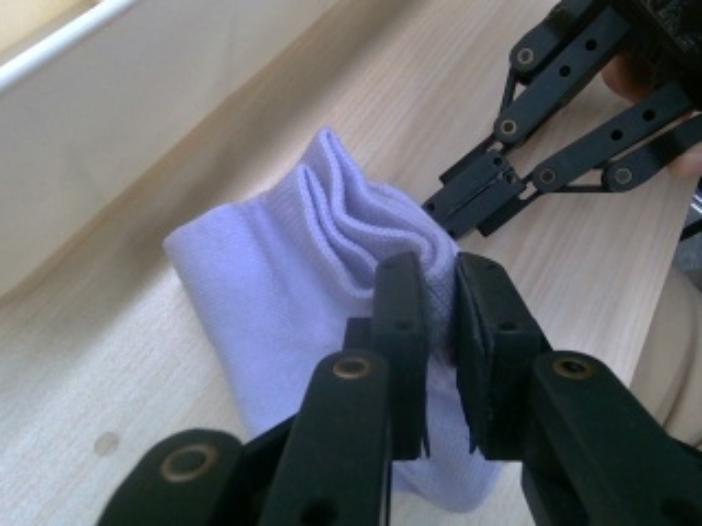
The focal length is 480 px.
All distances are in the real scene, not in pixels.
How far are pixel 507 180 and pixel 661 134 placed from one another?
46mm

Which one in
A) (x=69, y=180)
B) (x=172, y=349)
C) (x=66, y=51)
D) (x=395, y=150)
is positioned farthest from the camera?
(x=395, y=150)

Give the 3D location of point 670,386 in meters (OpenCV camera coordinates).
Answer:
(0.189, 0.074, 0.266)

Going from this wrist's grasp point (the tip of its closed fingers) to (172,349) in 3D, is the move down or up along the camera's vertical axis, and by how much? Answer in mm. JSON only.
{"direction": "down", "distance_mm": 19}

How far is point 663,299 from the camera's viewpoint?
0.281 metres

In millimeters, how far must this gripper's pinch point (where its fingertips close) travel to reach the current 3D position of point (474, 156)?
69

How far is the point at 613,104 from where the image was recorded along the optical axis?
0.233 m

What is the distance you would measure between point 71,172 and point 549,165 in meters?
0.136

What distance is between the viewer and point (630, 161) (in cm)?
13.7

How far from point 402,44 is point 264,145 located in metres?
0.082

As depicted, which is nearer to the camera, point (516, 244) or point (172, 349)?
point (172, 349)

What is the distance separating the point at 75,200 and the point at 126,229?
2.5 centimetres

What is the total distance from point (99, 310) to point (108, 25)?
87 mm

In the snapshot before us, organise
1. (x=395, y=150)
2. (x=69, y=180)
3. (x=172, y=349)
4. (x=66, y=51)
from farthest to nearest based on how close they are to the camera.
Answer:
(x=395, y=150), (x=172, y=349), (x=69, y=180), (x=66, y=51)

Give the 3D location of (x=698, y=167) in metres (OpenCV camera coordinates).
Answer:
(0.109, -0.030, 0.140)

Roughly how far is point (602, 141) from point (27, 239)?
6.48 inches

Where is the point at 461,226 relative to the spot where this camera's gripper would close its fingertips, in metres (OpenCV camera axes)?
(0.018, -0.020, 0.046)

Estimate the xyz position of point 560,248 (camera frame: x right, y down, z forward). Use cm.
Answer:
(9.0, -0.6, 19.8)

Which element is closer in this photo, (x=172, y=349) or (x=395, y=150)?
(x=172, y=349)

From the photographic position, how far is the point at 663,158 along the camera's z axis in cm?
13.4

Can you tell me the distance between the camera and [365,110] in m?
0.194

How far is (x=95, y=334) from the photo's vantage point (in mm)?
149

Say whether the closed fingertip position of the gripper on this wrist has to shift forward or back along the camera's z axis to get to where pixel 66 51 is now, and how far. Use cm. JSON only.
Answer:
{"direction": "back", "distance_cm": 1.9}

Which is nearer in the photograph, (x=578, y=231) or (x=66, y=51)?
(x=66, y=51)

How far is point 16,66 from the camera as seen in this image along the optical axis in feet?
0.288

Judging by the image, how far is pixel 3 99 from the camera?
0.292 feet

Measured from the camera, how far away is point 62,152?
4.54 inches
